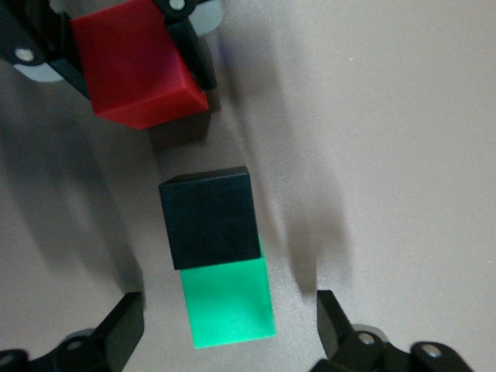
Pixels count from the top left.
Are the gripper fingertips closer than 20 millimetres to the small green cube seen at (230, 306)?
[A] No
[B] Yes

A

